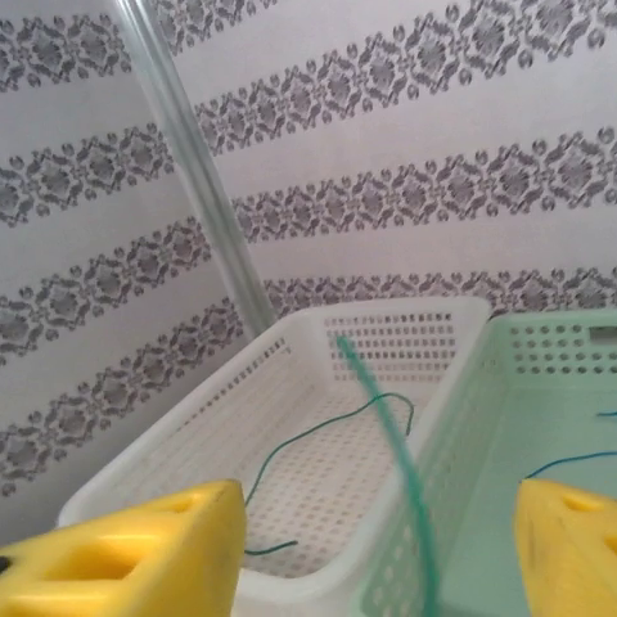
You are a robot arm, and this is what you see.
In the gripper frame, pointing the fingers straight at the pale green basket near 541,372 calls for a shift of 0.166 m to the right and 0.202 m down.
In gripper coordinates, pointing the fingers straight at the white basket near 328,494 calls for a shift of 0.045 m to the left and 0.277 m down.
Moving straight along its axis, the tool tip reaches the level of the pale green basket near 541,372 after 0.363 m.
